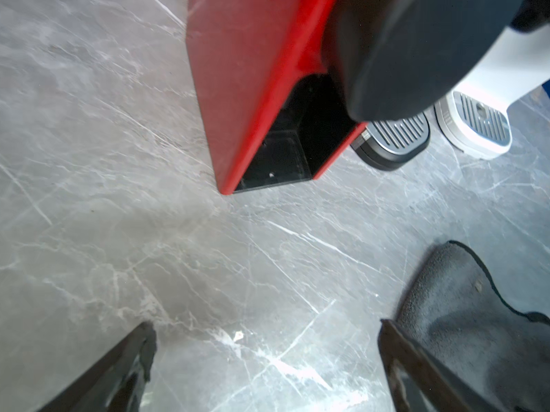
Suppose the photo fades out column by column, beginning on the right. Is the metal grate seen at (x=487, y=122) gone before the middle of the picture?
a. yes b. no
a.
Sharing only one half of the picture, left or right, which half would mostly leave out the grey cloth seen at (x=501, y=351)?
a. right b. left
b.
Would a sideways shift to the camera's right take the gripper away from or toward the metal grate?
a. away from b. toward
b.
